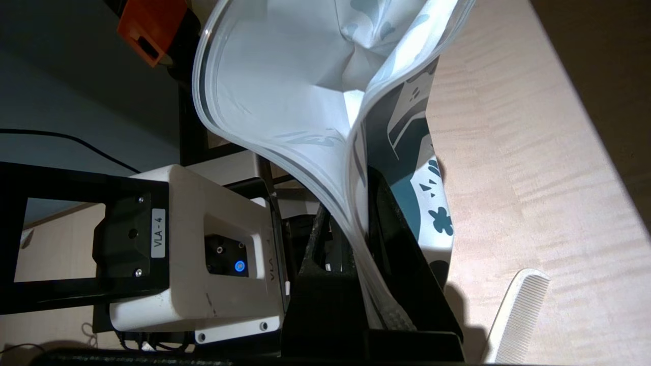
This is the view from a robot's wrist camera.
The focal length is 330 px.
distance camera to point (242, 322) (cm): 46.0
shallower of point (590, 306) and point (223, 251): point (590, 306)
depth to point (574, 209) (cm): 26.7
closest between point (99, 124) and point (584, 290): point (584, 290)
